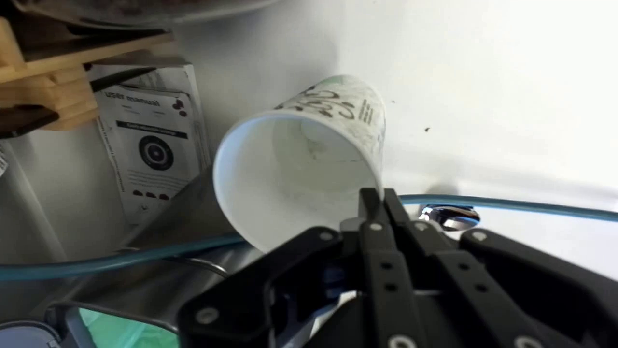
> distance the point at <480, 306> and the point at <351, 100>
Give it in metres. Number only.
0.135
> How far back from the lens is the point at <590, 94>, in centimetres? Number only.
27.2
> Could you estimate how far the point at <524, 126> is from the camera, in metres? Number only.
0.293
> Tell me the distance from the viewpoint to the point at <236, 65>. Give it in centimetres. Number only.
33.5
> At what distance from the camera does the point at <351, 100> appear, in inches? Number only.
7.6
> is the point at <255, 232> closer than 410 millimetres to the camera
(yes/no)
Yes
